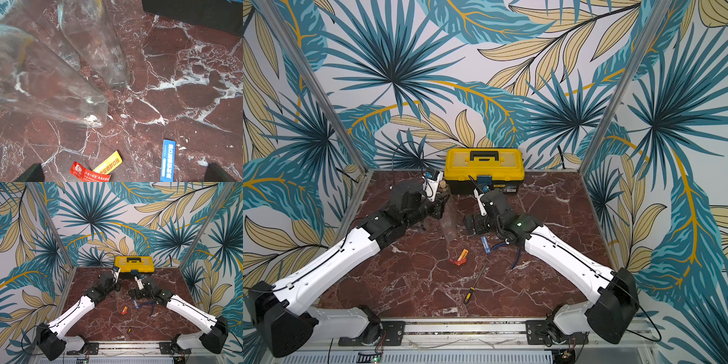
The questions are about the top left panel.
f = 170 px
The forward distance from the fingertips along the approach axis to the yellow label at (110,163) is 14.3 cm.
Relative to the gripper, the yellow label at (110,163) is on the left.
